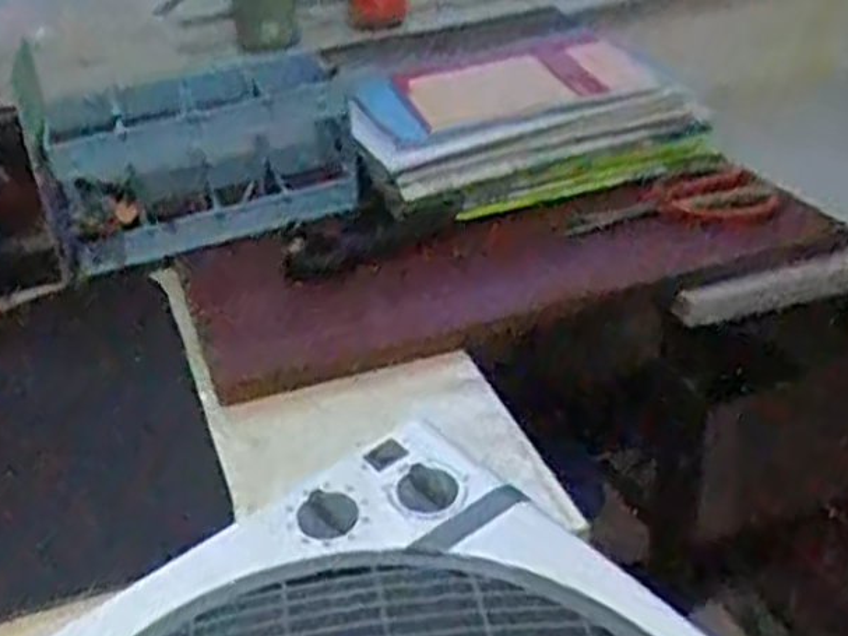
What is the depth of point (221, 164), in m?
0.920
